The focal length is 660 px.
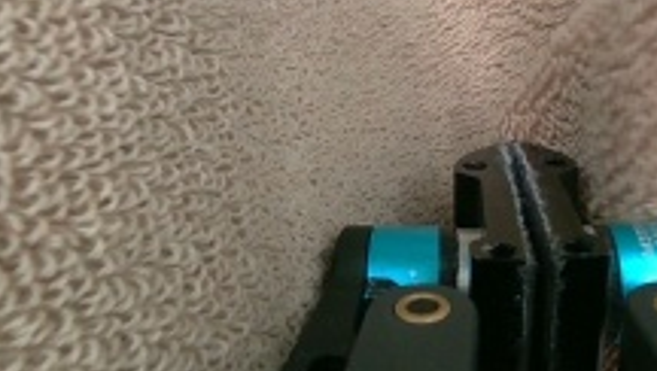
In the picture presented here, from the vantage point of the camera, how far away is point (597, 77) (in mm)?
109

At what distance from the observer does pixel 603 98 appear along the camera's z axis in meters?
0.106

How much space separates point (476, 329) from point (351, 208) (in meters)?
0.044

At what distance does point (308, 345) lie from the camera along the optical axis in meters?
0.074

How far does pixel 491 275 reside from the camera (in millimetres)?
79

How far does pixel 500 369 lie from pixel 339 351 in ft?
0.074

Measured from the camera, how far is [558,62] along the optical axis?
0.123 m

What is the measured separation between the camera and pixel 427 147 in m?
0.129

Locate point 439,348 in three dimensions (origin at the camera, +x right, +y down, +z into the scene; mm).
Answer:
(11, 16, 64)

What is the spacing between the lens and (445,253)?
0.086m

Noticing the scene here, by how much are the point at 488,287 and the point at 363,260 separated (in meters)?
0.017

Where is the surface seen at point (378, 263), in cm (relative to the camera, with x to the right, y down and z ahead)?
(0.7, 1.0, 8.5)

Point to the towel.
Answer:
(101, 41)

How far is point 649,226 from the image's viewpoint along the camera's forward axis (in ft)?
0.264
